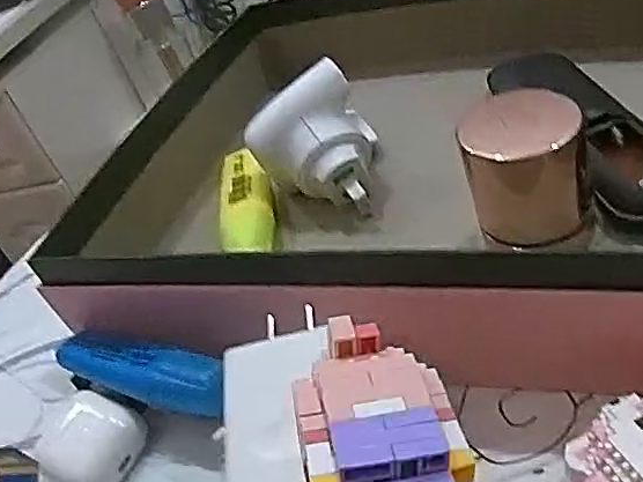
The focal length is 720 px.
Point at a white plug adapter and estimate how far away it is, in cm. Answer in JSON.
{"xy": [308, 140], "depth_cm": 30.5}
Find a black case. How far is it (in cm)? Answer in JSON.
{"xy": [626, 157], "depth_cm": 27.8}
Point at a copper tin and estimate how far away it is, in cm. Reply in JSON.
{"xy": [522, 169], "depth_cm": 23.3}
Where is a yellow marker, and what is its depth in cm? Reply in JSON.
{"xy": [250, 204], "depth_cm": 32.2}
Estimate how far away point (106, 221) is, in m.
0.320
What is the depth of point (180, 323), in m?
0.269
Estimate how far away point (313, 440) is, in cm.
10.7
